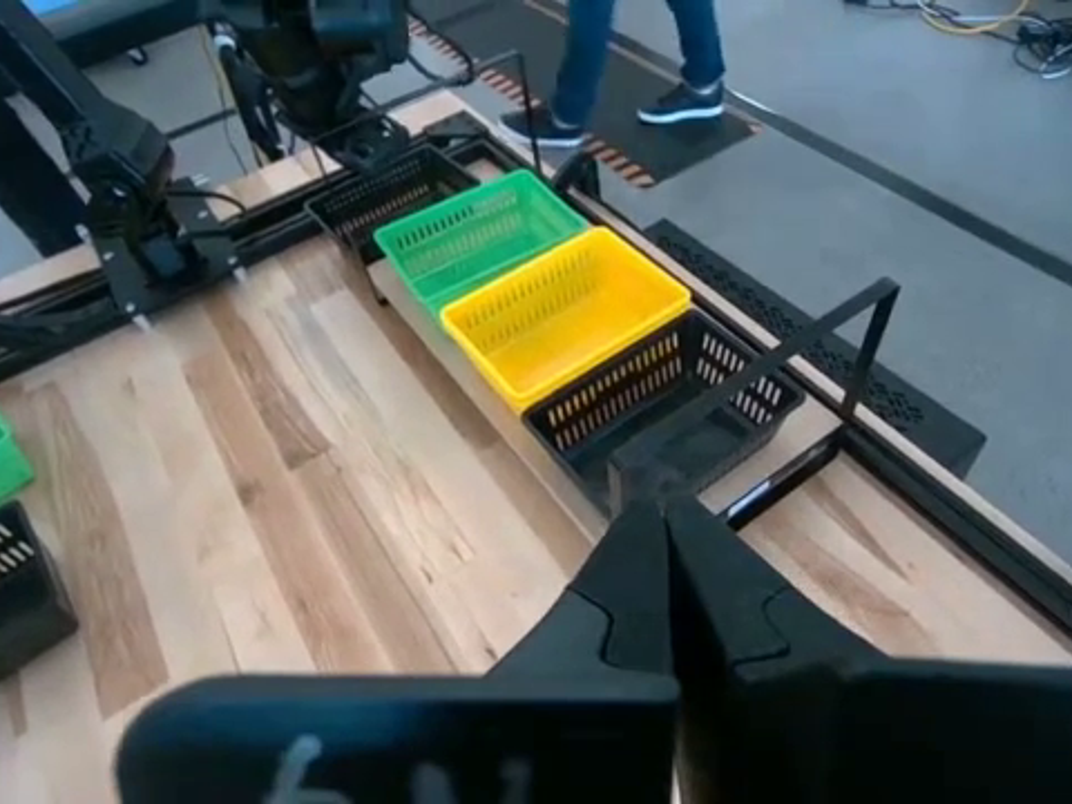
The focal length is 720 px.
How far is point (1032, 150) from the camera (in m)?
2.218
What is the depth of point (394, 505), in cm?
56.3
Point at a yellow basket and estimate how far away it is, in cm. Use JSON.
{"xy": [566, 311], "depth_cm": 60.4}
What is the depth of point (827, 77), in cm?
260.6
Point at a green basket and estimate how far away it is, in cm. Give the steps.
Position in the image: (496, 224)
Edge pixels: (402, 278), (548, 188)
Size in the image = √((548 - 402)² + (278 - 188)²) = 172 px
Physical size ≈ 15.3 cm
Depth = focal length · physical size / size in the image = 720 · 15.3 / 172 = 64.0 cm
